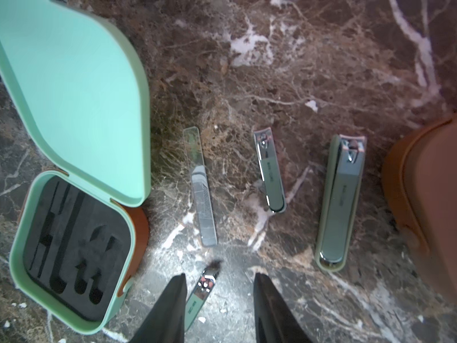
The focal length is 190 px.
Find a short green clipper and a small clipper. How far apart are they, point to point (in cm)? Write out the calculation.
Short green clipper: at (202, 290), depth ≈ 15.0 cm
Small clipper: at (270, 175), depth ≈ 13.6 cm
Difference across the image ≈ 9.7 cm
Depth difference = 15.0 - 13.6 = 1.4 cm
Distance = sqrt(difference across the image^2 + depth difference^2) = sqrt(9.7^2 + 1.4^2) = 9.8 cm
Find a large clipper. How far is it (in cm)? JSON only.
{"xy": [340, 201], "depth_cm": 12.5}
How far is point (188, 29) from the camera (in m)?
0.152
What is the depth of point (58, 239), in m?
0.169
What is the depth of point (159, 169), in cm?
16.1
